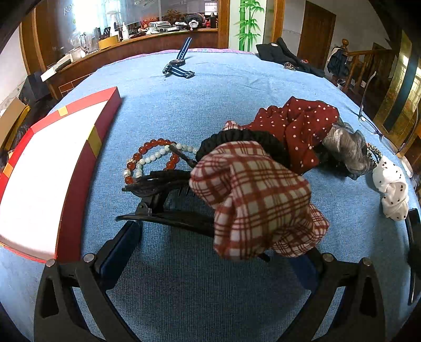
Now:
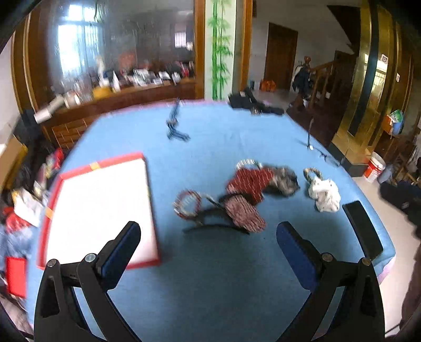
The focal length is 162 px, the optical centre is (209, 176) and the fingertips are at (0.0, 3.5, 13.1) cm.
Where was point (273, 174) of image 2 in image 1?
[337, 121]
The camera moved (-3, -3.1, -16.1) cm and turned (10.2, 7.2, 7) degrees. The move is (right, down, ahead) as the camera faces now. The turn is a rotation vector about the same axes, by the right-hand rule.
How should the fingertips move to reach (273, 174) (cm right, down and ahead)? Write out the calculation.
In image 1: (337, 121)
Lens distortion: too large to triangulate
Depth ~ 27.5 cm
Right of the camera ~ 11.6 cm
Down from the camera ~ -0.4 cm
Offset = (right, down, depth) - fingertips = (11.6, -0.4, 27.5) - (0.0, 3.5, 13.1) = (11.6, -3.9, 14.4) cm
If I closed now, would that point be between the fingertips? no
